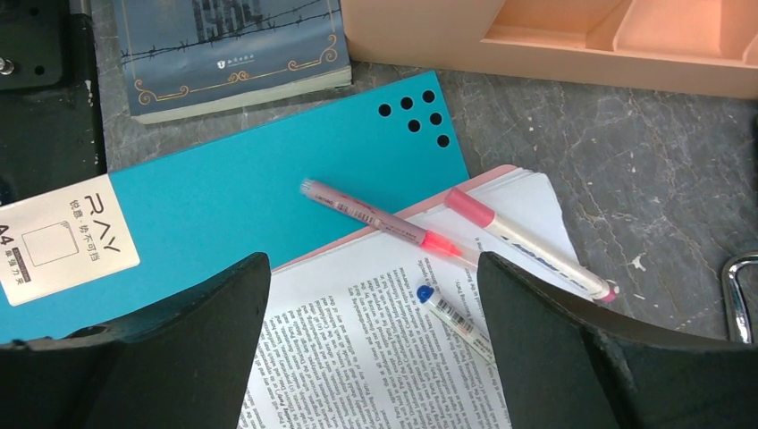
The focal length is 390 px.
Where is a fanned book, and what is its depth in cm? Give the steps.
Location: (219, 55)
Edges: (122, 63), (343, 31)
Size in pixels = √((343 - 122)² + (63 - 31)²) = 223 px
True size ≈ 14.4 cm
Distance = focal length × true size / size in pixels = 390 × 14.4 / 223 = 25.2 cm
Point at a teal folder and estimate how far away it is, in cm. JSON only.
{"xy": [214, 205], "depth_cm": 23.9}
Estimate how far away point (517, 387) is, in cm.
11.0
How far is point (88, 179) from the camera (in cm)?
25.6
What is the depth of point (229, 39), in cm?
24.6
